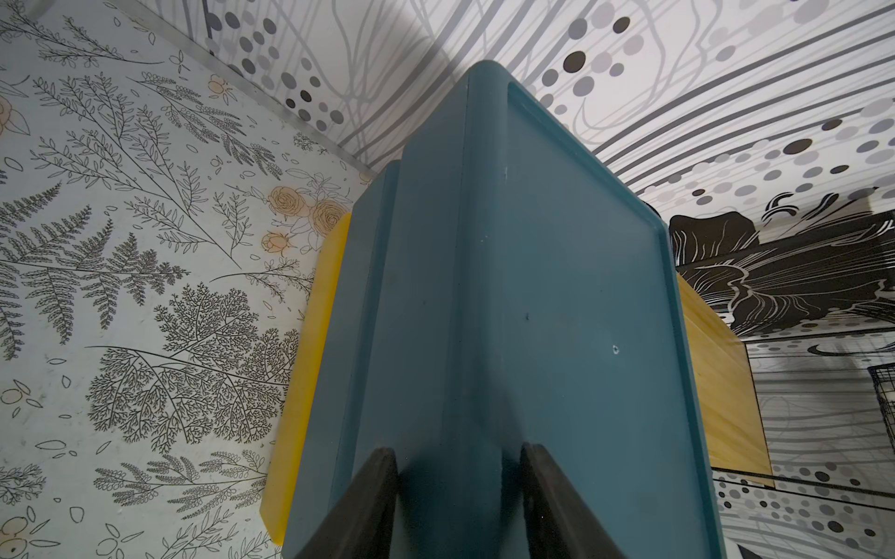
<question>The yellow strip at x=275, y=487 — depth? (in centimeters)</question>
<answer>20.0 cm.</answer>
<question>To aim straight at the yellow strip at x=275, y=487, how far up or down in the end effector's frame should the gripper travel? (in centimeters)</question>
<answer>11.2 cm down.</answer>
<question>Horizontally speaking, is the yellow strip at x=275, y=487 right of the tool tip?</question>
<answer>No.</answer>
